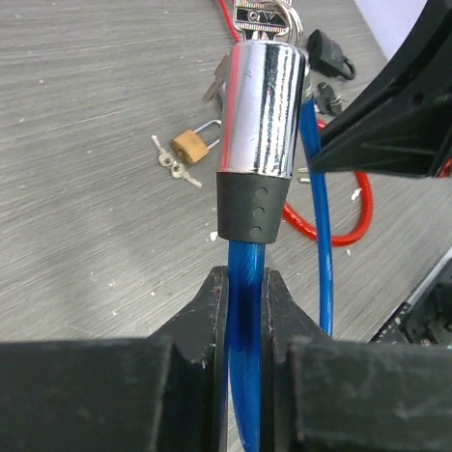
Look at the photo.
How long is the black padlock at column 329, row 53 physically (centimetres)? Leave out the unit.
9
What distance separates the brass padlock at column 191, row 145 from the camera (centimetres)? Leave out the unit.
36
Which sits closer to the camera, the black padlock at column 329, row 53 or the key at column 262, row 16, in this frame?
key
